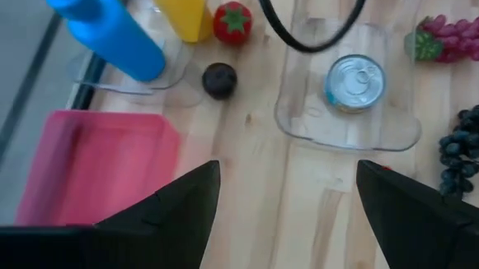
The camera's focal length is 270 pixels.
If the small red fruit near 233,18 were moved slightly rightward in the frame, would it get farther from the tin can near 354,81 in the image? Answer: no
In OpenGL-style texture coordinates with v = 0 at the bottom of the image, which has the greater v, the tin can near 354,81 or the small red fruit near 233,18? Answer: the small red fruit
In a pixel editor, which arrow, left or right, would you hold to drag a marker placed on the small red fruit near 233,18 over to the tin can near 354,81? Answer: right
